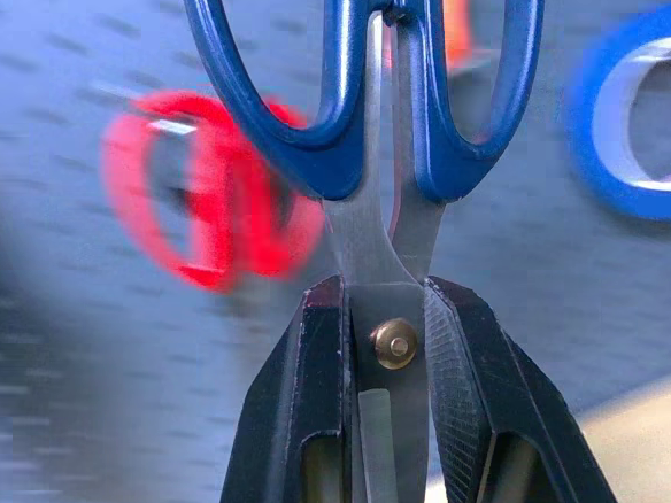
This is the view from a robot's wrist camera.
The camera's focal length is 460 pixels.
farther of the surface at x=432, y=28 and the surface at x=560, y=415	surface at x=432, y=28
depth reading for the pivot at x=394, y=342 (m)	0.091
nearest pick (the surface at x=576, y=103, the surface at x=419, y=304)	surface at x=419, y=304
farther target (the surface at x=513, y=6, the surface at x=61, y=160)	surface at x=61, y=160
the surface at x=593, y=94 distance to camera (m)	0.250
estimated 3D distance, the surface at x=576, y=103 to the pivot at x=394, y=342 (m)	0.228
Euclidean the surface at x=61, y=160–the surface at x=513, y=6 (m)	0.224
